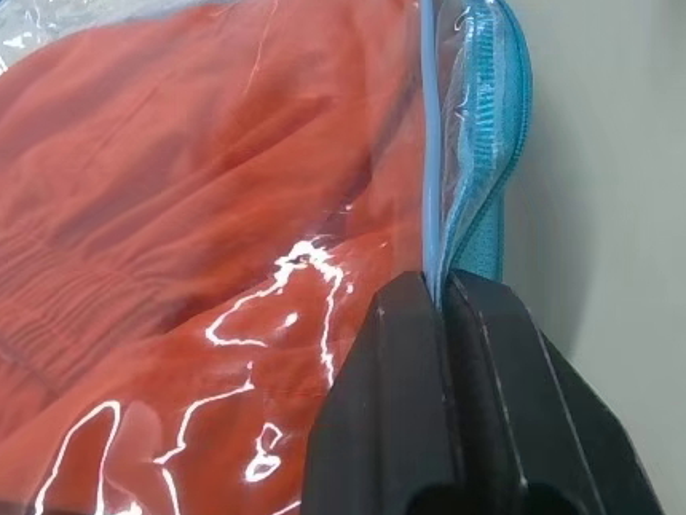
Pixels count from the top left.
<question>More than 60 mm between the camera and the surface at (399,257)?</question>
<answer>Yes</answer>
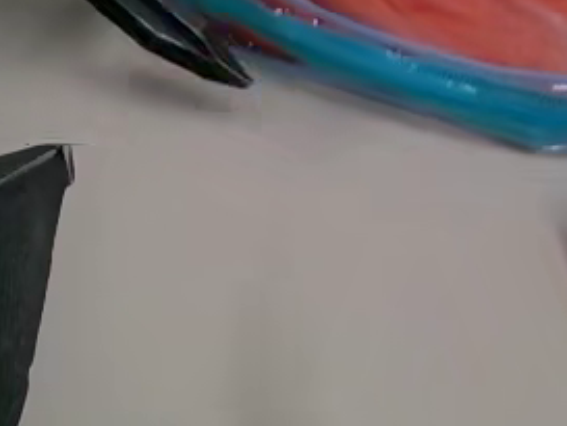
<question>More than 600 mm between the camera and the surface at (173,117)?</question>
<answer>No</answer>
